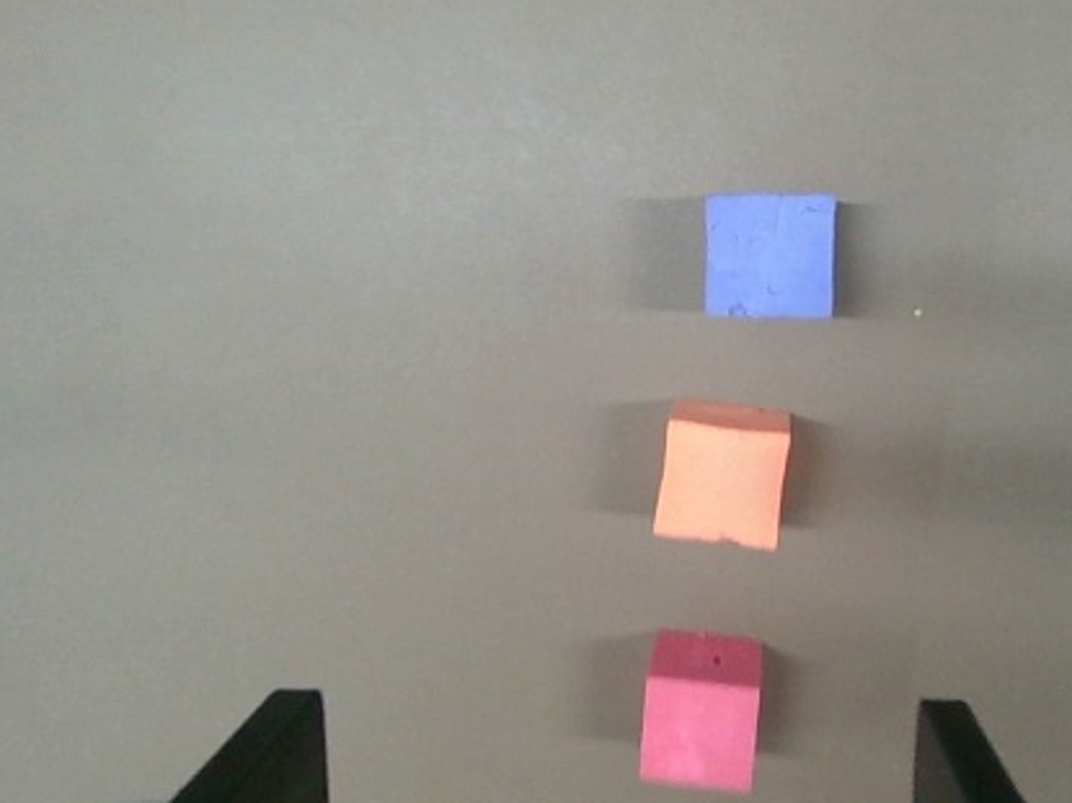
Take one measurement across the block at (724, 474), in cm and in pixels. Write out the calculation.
True size ≈ 6.0 cm
Endpoints: (666, 467), (783, 481)
Size in pixels = √((783 − 666)² + (481 − 467)²) = 118 px
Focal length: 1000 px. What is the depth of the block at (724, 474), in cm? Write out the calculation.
Depth = focal length × true size / size in pixels = 1000 × 6.0 / 118 = 50.8 cm
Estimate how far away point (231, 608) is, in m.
0.596
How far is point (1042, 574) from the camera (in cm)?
55.6
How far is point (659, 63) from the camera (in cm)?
52.6
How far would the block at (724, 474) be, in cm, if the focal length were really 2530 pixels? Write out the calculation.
Depth = focal length × true size / size in pixels = 2530 × 6.0 / 118 = 128.6 cm
